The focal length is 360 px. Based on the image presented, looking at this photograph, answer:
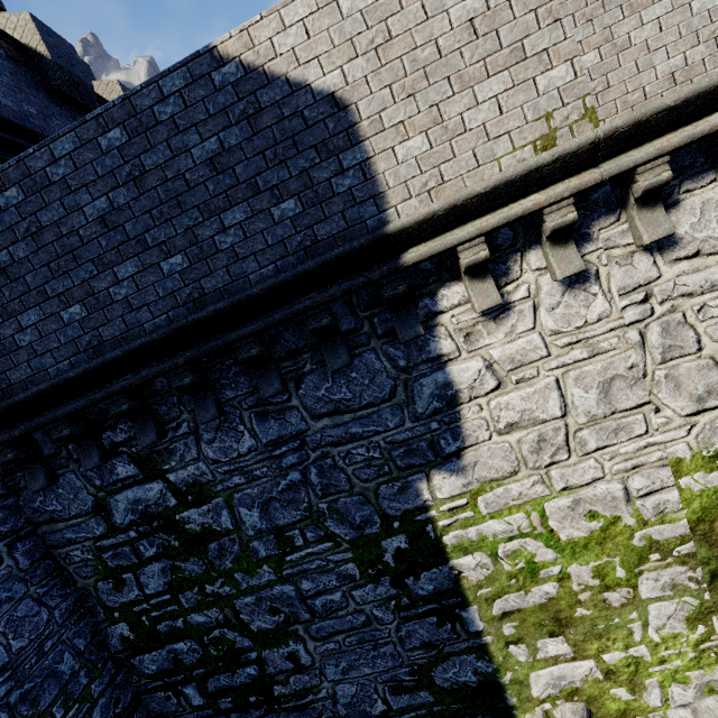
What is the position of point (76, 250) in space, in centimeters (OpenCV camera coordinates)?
(-342, -131, 435)

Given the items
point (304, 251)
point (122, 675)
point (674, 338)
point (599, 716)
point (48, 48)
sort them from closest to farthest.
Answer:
point (304, 251) < point (674, 338) < point (599, 716) < point (122, 675) < point (48, 48)

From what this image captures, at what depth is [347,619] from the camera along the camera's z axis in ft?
18.5

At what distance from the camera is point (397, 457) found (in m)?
5.06

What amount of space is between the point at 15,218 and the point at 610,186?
7.10 metres

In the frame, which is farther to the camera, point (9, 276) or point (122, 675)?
point (122, 675)

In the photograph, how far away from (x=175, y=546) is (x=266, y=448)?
7.61 feet

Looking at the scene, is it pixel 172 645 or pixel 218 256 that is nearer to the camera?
pixel 218 256

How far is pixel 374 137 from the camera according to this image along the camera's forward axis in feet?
12.6

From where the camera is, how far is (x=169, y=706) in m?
6.30

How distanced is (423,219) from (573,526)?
4659 mm

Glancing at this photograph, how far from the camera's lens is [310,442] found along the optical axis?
16.8 feet

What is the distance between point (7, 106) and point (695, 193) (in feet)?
41.7

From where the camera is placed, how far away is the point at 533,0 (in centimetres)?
350

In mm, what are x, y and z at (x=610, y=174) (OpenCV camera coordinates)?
(2665, -1953, 3799)

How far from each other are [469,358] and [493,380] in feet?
1.44

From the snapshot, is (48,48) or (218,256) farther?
(48,48)

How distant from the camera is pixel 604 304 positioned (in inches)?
175

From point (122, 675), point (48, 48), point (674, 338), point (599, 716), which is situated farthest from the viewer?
point (48, 48)

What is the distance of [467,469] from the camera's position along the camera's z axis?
16.4 feet

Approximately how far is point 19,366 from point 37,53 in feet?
32.0

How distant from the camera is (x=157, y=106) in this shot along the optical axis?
396 cm

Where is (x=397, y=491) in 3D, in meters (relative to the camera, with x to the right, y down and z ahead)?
(0.56, 1.91, 5.16)
